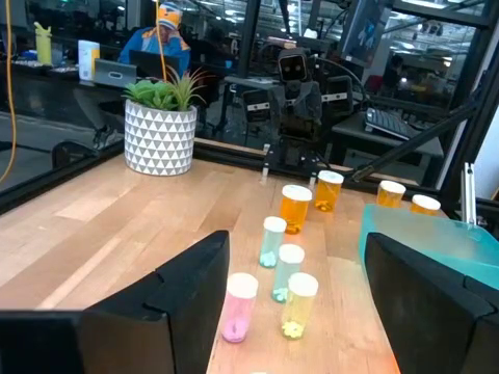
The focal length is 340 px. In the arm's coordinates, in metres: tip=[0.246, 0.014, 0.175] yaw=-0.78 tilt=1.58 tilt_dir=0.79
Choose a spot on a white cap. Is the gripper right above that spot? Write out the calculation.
White cap: pixel (241, 282)
Going straight down, the gripper lands: below the picture
Gap right in the picture ≈ -0.010 m
Gap up in the picture ≈ 0.158 m
Picture right, in the arm's axes = (cos(yaw), sin(yaw)) = (cos(-0.78), sin(-0.78)) = (0.711, -0.703)
Picture up, in the arm's axes = (-sin(yaw), cos(yaw)) = (0.703, 0.711)
Move = gap right × picture right + gap up × picture up = -0.010 × (0.711, -0.703) + 0.158 × (0.703, 0.711) = (0.104, 0.119) m
New position = tip + move = (0.246, 0.014) + (0.104, 0.119) = (0.350, 0.133) m
Length of the move = √(0.104² + 0.119²) = 0.158 m
Lined up (within 0.02 m)? 0.158 ≥ 0.02, so no
